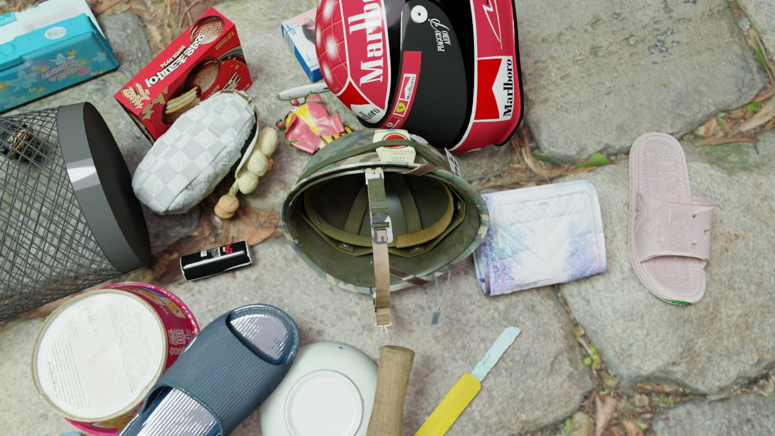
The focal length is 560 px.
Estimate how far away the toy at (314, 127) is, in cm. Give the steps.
Edges: (291, 99), (333, 140)
Actual size ~ 7.6 cm
Apparent size = sqrt((333 - 291)**2 + (140 - 99)**2) = 59 px
Depth = focal length * actual size / apparent size = 560 * 7.6 / 59 = 72.1 cm
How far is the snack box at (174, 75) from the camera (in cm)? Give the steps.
Edges: (133, 120), (236, 28)
Actual size ~ 17.0 cm
Apparent size = sqrt((236 - 133)**2 + (120 - 28)**2) = 138 px
Depth = focal length * actual size / apparent size = 560 * 17.0 / 138 = 69.0 cm
